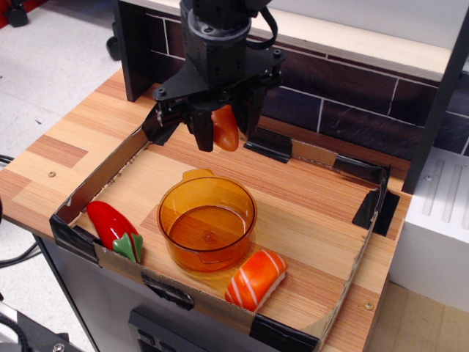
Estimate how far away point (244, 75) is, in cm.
31.9
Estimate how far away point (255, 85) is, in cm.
33.4
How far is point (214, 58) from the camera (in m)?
0.291
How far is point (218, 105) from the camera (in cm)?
33.7
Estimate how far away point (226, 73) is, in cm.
30.7
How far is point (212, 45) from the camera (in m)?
0.282
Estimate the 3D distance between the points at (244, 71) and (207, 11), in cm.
5.7
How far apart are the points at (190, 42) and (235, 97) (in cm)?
5.4
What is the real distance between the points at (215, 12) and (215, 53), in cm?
2.9
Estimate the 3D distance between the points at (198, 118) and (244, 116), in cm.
5.0
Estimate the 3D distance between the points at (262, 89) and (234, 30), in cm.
6.6
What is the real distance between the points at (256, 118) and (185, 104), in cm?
6.5
